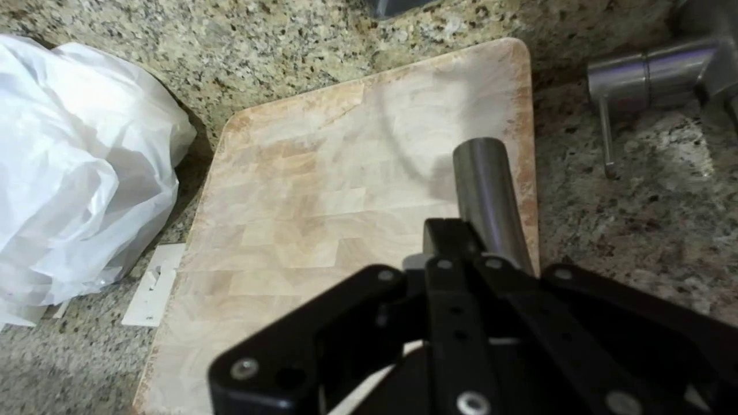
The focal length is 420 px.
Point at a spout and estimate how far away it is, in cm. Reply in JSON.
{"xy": [487, 184], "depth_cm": 17.1}
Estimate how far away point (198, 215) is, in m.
0.49
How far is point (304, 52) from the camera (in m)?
0.45
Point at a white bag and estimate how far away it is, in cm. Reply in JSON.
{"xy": [87, 168], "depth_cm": 46.0}
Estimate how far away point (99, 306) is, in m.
0.58
